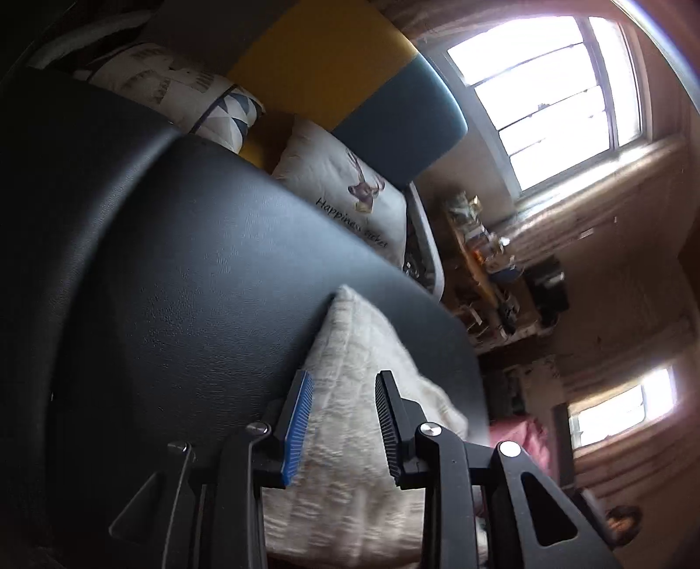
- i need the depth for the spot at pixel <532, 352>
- 224.9 cm
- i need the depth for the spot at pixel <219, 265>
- 24.1 cm
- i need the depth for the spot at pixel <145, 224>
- 18.9 cm
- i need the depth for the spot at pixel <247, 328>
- 24.2 cm
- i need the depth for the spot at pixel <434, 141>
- 79.7 cm
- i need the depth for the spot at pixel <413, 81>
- 60.3 cm
